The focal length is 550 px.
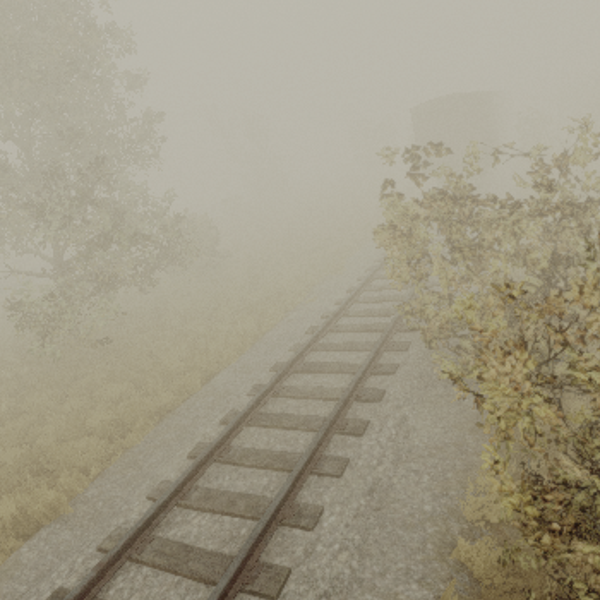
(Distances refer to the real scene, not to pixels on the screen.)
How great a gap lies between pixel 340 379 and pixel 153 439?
358 centimetres

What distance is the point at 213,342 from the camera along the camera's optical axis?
14.3 m

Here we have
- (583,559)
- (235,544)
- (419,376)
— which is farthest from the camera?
(419,376)

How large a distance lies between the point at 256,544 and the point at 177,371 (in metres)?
7.23

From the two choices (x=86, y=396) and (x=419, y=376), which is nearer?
(x=419, y=376)

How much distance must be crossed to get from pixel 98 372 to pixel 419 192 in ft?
82.9

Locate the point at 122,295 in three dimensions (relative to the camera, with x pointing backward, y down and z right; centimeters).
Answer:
(-2142, -17, -721)

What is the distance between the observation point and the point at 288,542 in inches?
267

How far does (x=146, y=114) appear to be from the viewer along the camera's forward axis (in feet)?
59.0

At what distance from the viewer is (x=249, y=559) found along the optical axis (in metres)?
6.46

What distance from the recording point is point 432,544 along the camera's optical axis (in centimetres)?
675

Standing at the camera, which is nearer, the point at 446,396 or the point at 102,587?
the point at 102,587

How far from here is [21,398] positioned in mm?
12873

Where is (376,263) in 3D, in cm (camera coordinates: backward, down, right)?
(-1871, -129, 236)

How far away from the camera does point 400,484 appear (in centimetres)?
781

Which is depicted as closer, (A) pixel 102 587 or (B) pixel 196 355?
(A) pixel 102 587

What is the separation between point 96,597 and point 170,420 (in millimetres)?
4448

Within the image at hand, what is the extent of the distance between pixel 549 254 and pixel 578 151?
1.50 m

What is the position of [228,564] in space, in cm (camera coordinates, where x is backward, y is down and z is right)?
(-646, 289, -85)

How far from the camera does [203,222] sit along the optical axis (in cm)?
2405

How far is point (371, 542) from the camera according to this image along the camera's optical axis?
687 cm

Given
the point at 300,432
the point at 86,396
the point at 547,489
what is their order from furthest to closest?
the point at 86,396
the point at 300,432
the point at 547,489
